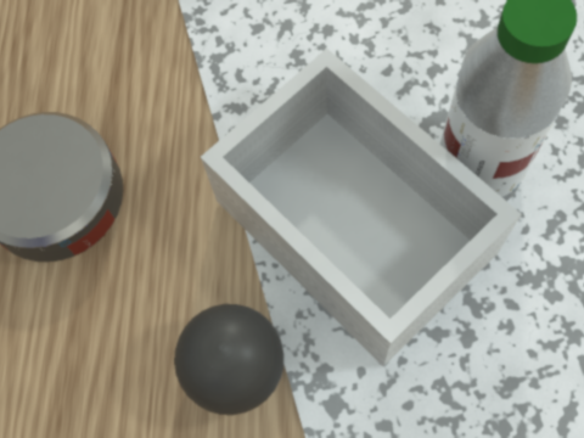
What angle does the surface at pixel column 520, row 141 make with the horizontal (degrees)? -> Roughly 90 degrees
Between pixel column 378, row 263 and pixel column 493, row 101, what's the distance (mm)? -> Roughly 123 millimetres
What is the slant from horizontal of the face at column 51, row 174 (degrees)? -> Roughly 0 degrees
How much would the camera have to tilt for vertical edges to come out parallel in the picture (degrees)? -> Roughly 69 degrees
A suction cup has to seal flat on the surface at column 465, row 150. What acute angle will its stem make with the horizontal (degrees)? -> Roughly 0 degrees
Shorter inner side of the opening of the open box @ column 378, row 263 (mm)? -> Roughly 76 millimetres
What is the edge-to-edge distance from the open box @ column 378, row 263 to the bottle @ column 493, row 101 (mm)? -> Roughly 6 millimetres
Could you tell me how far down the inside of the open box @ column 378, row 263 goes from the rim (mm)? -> Roughly 53 millimetres
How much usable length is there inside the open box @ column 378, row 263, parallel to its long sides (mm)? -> Roughly 121 millimetres
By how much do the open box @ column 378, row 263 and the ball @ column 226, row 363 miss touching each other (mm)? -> Roughly 30 millimetres
